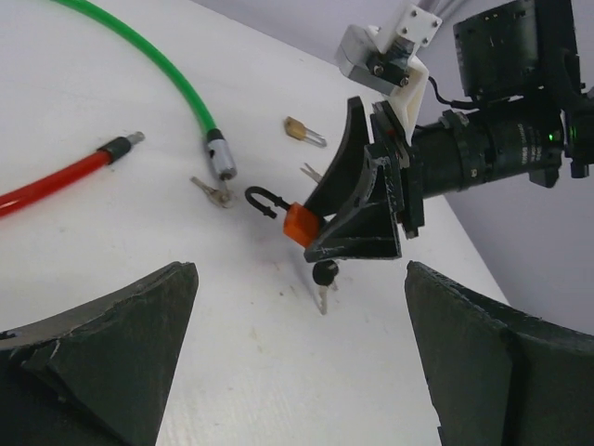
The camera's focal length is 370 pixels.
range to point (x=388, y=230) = 28.5 cm
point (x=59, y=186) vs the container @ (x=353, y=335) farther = not in frame
